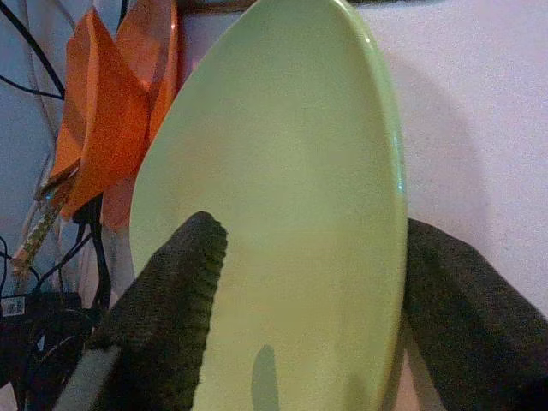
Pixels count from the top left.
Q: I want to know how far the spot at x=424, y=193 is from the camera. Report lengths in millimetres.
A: ~99 millimetres
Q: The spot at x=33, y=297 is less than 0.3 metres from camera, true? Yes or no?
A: no
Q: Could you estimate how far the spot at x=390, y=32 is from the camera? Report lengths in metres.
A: ~0.111 metres
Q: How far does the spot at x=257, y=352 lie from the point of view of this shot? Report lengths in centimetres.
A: ~13.7 centimetres
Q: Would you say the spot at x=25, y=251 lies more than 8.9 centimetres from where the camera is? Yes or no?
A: yes
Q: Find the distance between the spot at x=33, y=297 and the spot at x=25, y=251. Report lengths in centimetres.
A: ~35.2 centimetres
